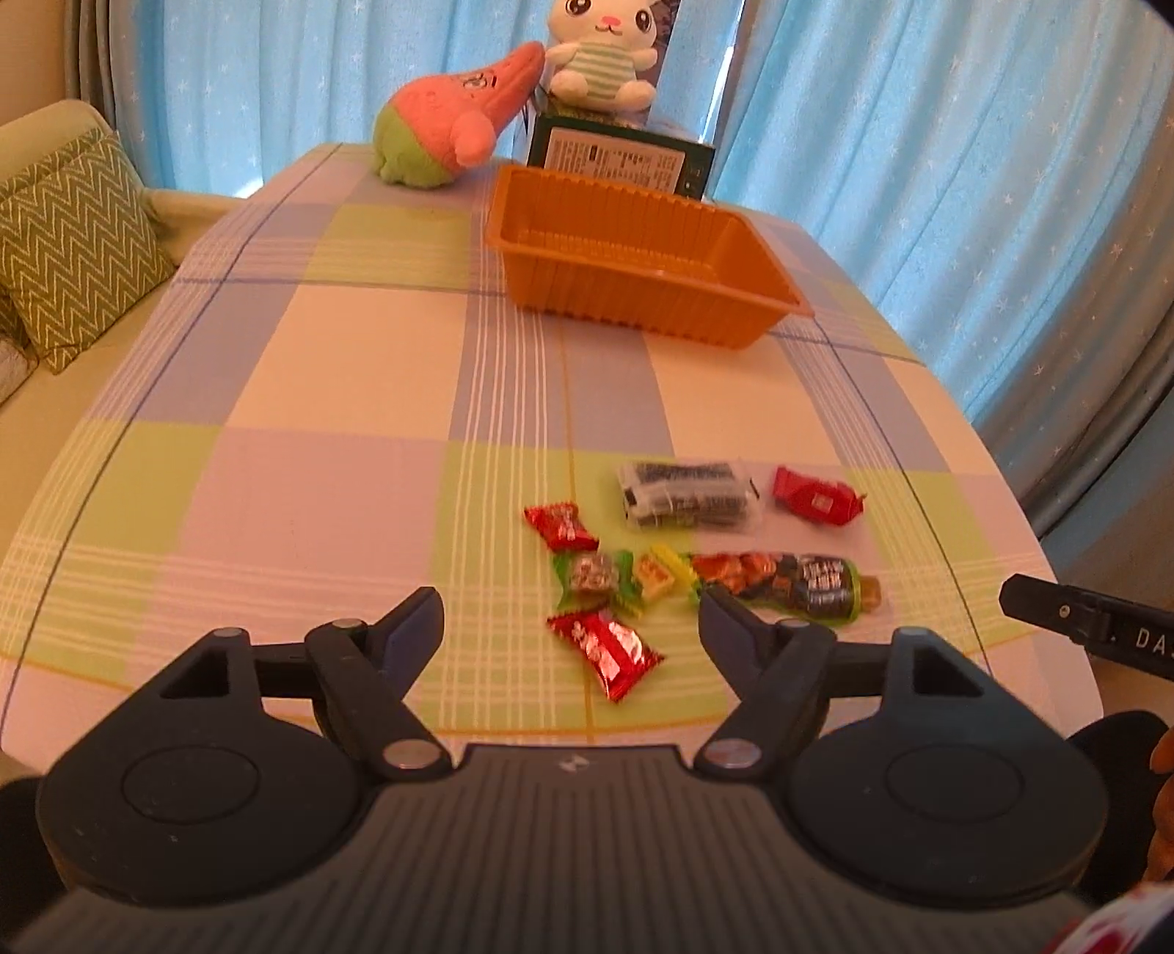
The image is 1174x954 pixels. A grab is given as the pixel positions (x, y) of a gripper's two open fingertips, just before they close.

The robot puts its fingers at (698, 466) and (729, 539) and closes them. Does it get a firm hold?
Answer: Yes

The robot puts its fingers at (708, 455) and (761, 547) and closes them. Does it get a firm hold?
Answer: Yes

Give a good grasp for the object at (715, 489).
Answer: [[696, 457], [718, 548]]

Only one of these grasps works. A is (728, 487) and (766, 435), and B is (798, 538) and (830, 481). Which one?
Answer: B

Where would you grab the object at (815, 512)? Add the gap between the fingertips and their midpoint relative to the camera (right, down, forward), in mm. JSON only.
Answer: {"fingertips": [[799, 467], [832, 542]], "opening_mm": 64, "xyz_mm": [163, 26, 346]}

